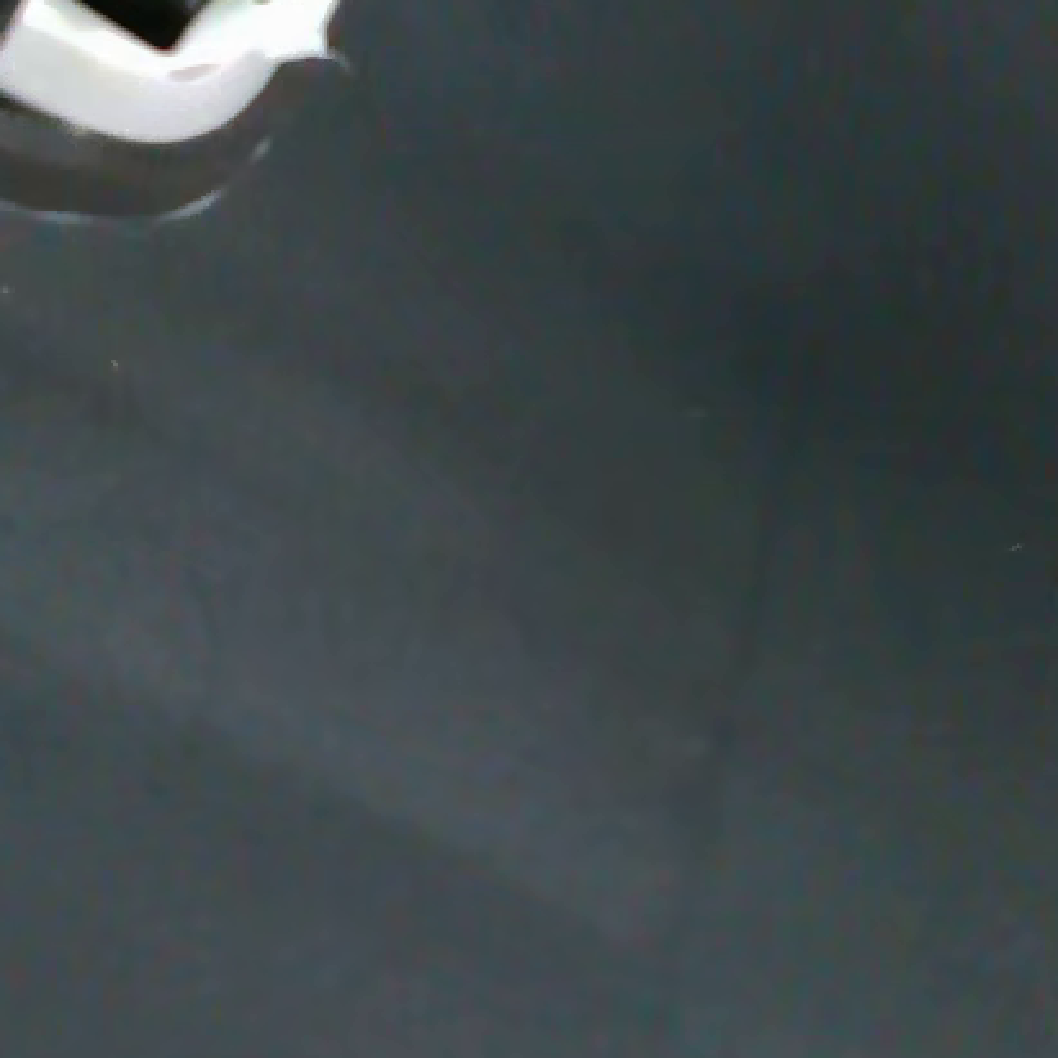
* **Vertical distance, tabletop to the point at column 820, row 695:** 0.0 cm
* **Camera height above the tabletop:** 30.3 cm
